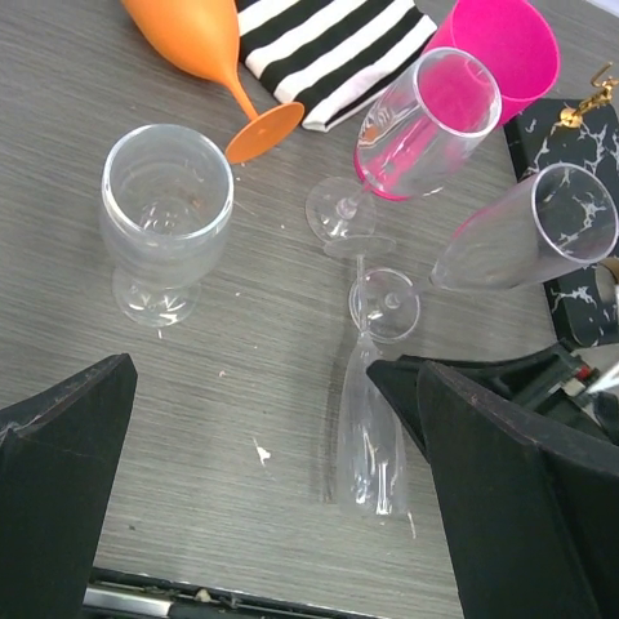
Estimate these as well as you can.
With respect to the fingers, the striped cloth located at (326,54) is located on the right.
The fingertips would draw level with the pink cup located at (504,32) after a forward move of 28.6 cm.
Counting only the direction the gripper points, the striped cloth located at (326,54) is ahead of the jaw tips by 40.6 cm.
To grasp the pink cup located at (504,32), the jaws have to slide right.
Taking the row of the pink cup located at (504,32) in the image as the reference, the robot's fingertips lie below it.
